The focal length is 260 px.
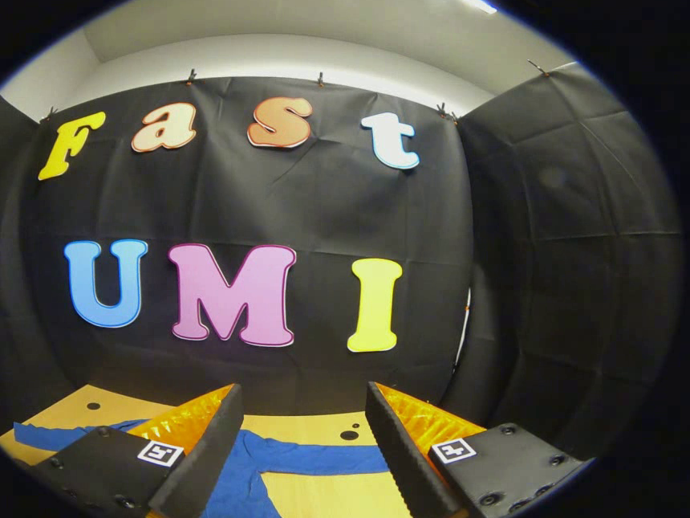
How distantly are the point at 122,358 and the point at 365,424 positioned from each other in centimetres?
83.7

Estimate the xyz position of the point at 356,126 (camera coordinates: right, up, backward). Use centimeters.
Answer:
(6.4, 53.6, -80.8)

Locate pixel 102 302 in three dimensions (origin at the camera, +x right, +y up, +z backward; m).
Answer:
(-0.741, -0.140, -0.516)

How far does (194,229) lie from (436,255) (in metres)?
0.762

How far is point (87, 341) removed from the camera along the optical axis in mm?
489

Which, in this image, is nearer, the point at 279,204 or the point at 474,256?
the point at 279,204

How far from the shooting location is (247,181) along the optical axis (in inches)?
26.49

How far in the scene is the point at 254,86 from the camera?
71.1 centimetres

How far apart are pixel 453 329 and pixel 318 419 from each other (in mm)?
577

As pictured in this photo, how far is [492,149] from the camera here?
0.834 m

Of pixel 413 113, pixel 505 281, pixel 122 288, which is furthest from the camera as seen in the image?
pixel 413 113

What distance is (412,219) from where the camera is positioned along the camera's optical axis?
32.18 inches

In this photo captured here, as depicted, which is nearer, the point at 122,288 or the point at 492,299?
the point at 122,288

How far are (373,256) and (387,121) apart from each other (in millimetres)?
599

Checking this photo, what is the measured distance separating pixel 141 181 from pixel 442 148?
3.579ft

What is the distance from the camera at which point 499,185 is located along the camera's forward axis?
0.818 m

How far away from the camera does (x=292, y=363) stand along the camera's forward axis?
2.221ft

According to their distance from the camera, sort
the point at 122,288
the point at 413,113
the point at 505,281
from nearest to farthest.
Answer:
the point at 122,288 < the point at 505,281 < the point at 413,113

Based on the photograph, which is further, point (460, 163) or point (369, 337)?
point (460, 163)

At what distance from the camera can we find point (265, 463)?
41.5 centimetres

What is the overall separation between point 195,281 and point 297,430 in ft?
1.930

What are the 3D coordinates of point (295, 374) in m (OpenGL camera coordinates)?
(-0.135, -0.389, -0.680)

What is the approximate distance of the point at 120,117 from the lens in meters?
0.520
